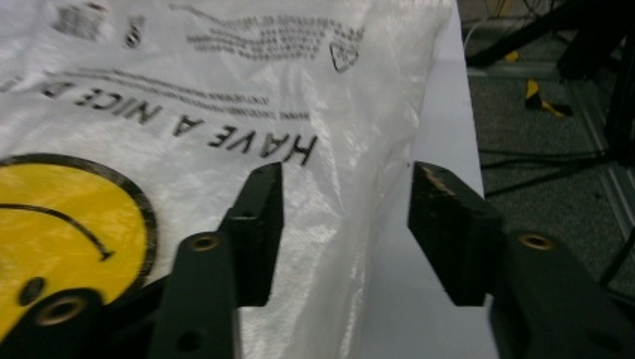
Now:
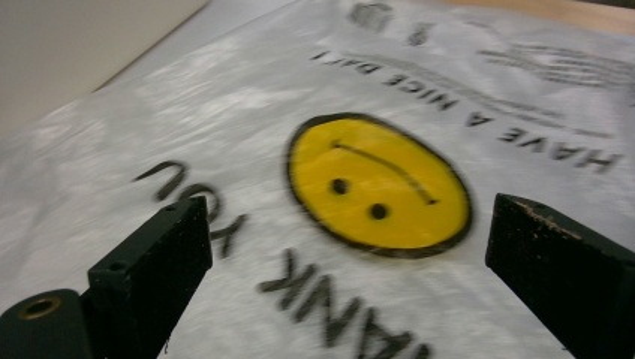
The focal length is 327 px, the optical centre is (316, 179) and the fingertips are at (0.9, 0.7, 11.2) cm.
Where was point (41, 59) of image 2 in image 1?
out of view
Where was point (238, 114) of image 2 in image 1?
out of view
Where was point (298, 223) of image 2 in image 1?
out of view
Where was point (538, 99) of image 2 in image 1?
[247, 84]
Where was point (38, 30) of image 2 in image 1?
out of view
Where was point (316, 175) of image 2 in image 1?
out of view
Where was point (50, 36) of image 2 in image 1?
out of view
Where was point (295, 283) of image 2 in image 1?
out of view
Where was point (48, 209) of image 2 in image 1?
out of view
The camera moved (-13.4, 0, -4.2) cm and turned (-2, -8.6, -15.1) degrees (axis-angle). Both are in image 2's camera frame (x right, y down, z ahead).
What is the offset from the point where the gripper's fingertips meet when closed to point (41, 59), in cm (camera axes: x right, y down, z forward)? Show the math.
Match in image 1: out of view, so can't triangulate
Depth by eye ≈ 22.6 cm
Right of the camera ≈ -19.3 cm
Down from the camera ≈ -8.4 cm
From the fingertips = (right, down, depth) − fingertips = (-19.3, -8.4, 22.6) − (0.9, 0.7, 11.2) = (-20.2, -9.1, 11.4) cm
Between the fingers? no
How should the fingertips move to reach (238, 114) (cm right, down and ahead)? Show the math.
Match in image 1: out of view, so can't triangulate
Depth by eye ≈ 24.4 cm
Right of the camera = (x − centre x) × depth ÷ focal length = (238 − 316) × 24.4 ÷ 327 = -5.8 cm
Down from the camera = (y − centre y) × depth ÷ focal length = (114 − 179) × 24.4 ÷ 327 = -4.9 cm
From the fingertips = (right, down, depth) − fingertips = (-5.8, -4.9, 24.4) − (0.9, 0.7, 11.2) = (-6.7, -5.6, 13.2) cm
Between the fingers? no
